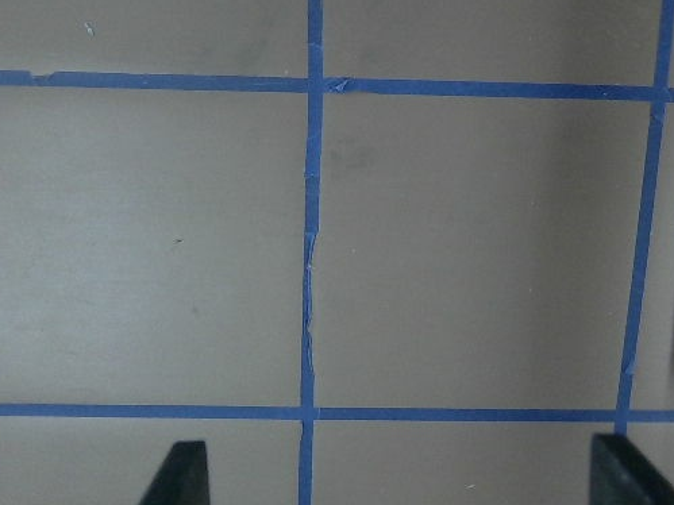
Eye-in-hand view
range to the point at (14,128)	0.43 m.
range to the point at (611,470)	0.13 m.
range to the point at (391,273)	0.45 m.
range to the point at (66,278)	0.45 m.
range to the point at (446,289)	0.46 m.
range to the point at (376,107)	0.42 m.
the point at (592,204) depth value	0.44 m.
